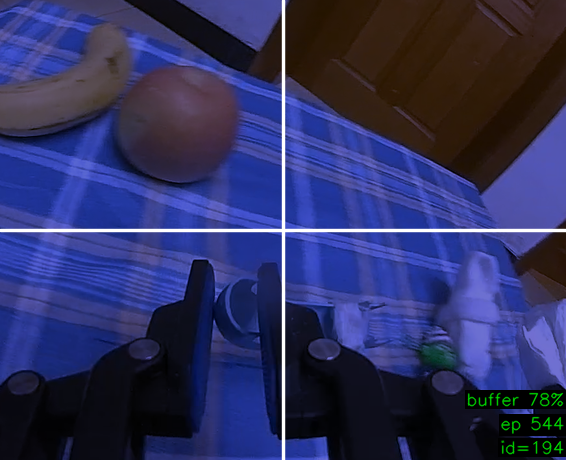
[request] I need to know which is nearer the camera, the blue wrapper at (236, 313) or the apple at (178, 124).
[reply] The blue wrapper
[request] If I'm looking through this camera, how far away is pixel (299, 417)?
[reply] 7 centimetres
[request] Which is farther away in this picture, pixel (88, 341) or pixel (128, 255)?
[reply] Pixel (128, 255)
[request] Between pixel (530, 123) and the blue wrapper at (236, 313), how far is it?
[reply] 139 centimetres
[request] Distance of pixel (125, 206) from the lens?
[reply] 21 centimetres
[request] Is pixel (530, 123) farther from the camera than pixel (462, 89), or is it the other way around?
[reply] Pixel (462, 89)
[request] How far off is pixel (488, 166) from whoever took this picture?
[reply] 130 centimetres
